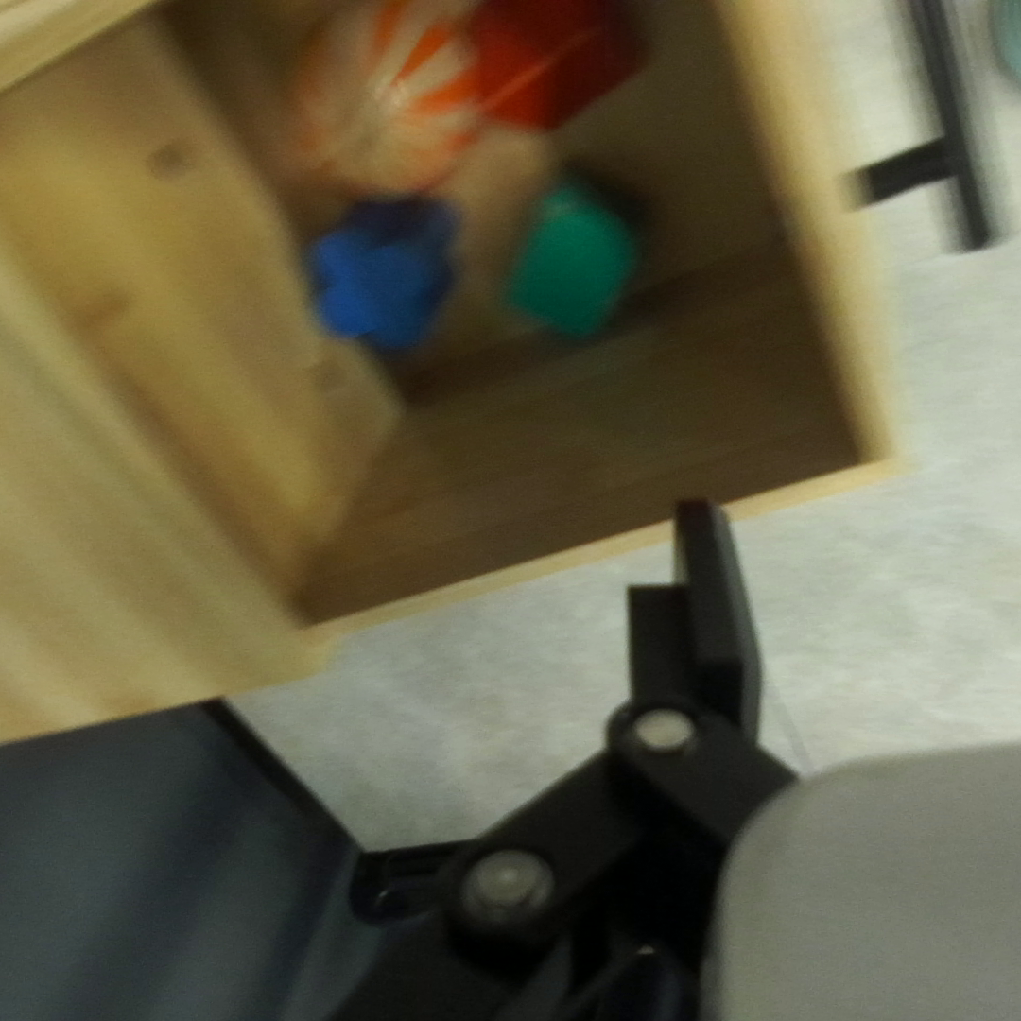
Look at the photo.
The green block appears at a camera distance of 33 cm.
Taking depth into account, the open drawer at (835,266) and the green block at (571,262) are 14 cm apart.
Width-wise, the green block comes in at 3 cm.
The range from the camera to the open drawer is 20 cm.
